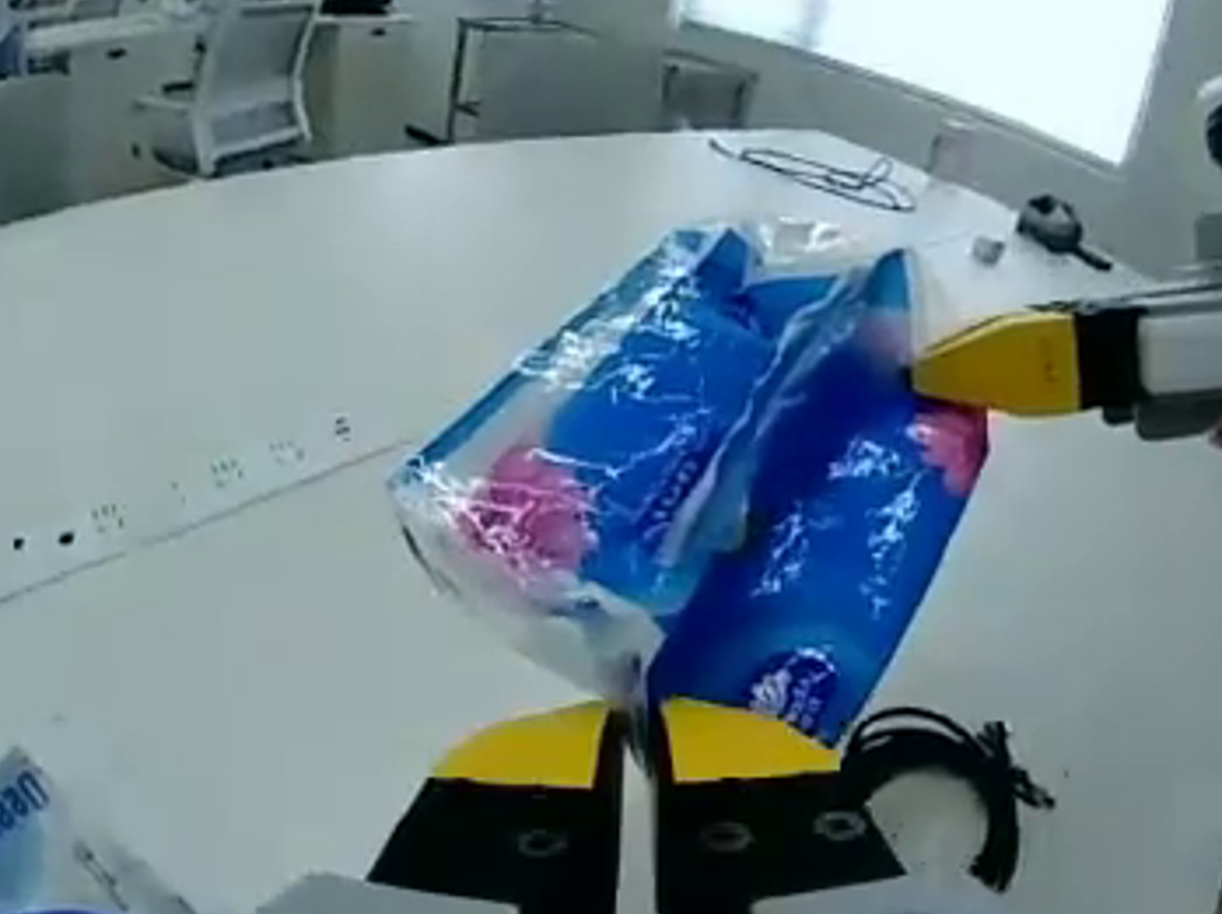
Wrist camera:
<question>Can you estimate how wide the blue tissue pack at [705, 499] actually is?</question>
<answer>4.0 inches</answer>
<question>How far back from the lens is the blue tissue pack at [705, 499]?</question>
<answer>5.4 inches</answer>
